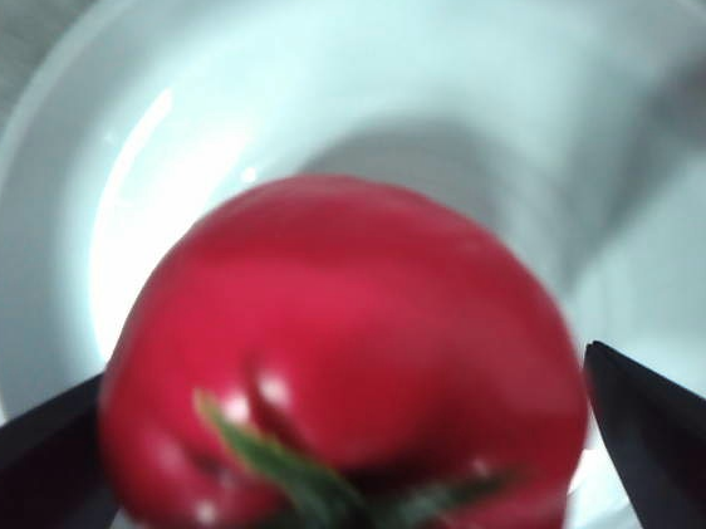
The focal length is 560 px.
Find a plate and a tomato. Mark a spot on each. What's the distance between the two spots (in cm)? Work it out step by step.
Plate: pixel (537, 77), depth ~ 12.0 cm
Tomato: pixel (356, 322), depth ~ 7.1 cm
Offset in the image plane ~ 5.7 cm
Depth offset = 12.0 - 7.1 = 4.9 cm
Total distance = sqrt(offset in the image plane**2 + depth offset**2) = sqrt(5.7**2 + 4.9**2) = 7.5 cm
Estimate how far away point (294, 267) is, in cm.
7.4
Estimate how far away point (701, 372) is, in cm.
13.1
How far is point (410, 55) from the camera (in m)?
0.12
